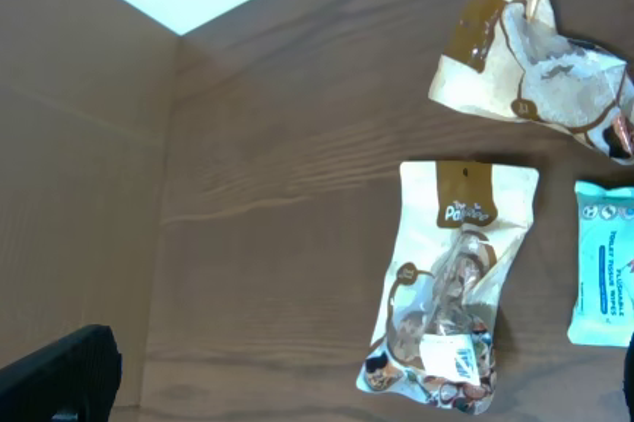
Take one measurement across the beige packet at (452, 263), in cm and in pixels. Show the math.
True size ≈ 21.4 cm
Opposite edges: (424, 402), (473, 162)
Size in the image = √((473 - 424)² + (402 - 162)²) = 245 px
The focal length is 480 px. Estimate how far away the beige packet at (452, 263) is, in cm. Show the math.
Depth = focal length × true size / size in the image = 480 × 21.4 / 245 = 41.9 cm
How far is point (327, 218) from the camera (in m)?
0.548
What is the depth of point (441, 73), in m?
0.476
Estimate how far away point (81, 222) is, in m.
0.631
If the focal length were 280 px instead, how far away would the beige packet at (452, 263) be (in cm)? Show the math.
Depth = focal length × true size / size in the image = 280 × 21.4 / 245 = 24.5 cm
